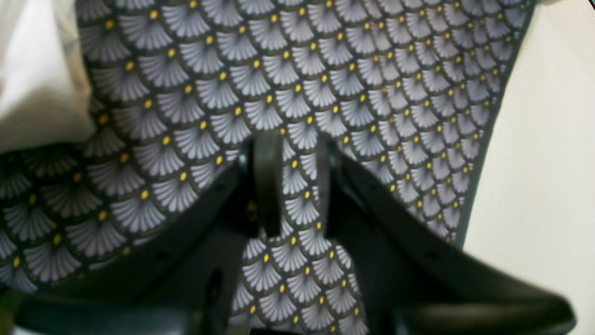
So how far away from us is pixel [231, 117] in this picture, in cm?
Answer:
about 19.4 centimeters
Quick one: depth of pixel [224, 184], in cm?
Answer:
about 8.6 centimeters
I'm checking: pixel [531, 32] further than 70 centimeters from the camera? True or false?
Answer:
false
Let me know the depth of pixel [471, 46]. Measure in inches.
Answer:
about 11.0 inches
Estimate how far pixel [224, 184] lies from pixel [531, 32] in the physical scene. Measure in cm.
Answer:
about 43.9 centimeters
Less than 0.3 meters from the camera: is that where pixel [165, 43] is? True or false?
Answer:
true
